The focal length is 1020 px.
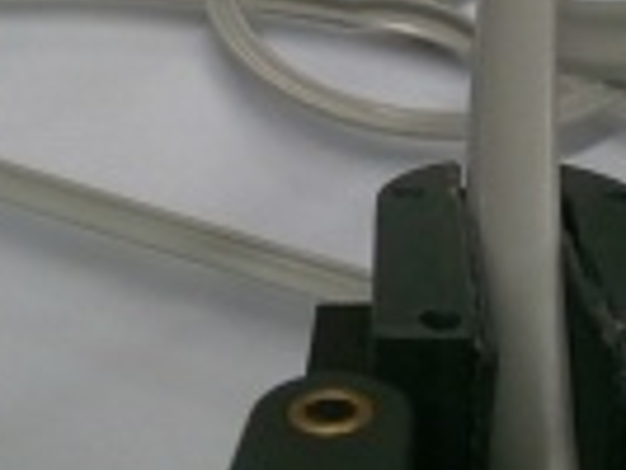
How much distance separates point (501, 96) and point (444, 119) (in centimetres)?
16.5

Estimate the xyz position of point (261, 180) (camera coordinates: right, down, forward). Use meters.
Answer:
(-0.013, -0.014, 0.263)

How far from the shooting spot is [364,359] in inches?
3.41

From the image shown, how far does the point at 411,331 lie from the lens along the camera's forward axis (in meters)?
0.079

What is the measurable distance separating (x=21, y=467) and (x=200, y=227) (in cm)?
6.6

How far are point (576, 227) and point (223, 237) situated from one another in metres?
0.154

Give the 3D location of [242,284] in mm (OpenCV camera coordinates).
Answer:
(-16, 11, 245)

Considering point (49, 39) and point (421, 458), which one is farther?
point (49, 39)

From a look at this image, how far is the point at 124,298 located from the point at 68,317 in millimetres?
13

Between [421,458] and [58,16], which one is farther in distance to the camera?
[58,16]

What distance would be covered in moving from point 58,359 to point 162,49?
0.101 meters

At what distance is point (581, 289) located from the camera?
0.087 m

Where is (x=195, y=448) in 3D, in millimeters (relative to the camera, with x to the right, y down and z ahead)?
(-24, 45, 220)

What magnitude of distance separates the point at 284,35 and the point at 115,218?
0.080m

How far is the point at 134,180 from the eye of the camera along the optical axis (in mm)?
265

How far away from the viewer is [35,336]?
9.39 inches

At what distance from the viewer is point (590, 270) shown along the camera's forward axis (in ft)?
0.292

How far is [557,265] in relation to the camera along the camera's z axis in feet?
0.308

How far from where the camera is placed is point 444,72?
0.929 feet

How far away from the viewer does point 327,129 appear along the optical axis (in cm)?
27.3
